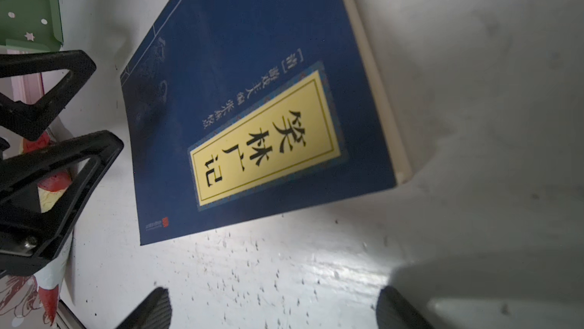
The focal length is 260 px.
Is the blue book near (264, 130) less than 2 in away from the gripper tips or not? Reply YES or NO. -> NO
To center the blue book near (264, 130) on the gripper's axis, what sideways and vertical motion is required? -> left: 0.2 in, then up: 1.8 in
